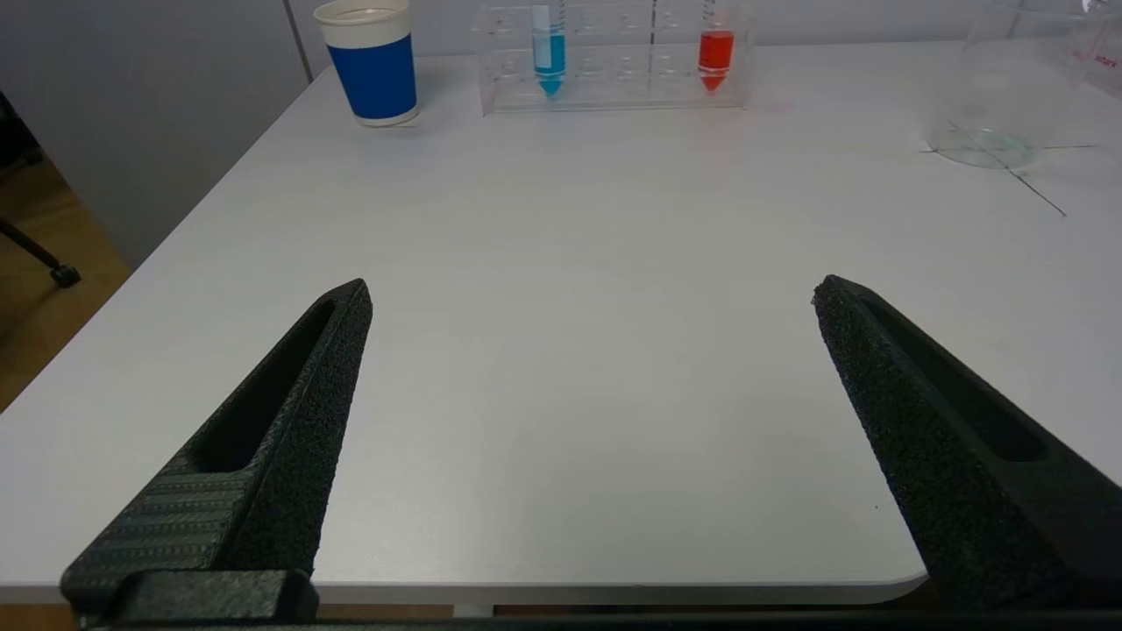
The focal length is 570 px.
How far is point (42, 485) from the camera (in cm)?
25.3
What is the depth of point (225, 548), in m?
0.064
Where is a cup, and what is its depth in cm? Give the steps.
Location: (1034, 38)
Edges: (966, 42), (1068, 99)
Size in pixels = √((1068 − 966)² + (99 − 42)²) = 117 px
True size ≈ 7.8 cm
Distance = focal length × true size / size in pixels = 570 × 7.8 / 117 = 38.0 cm
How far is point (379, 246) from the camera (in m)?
0.374
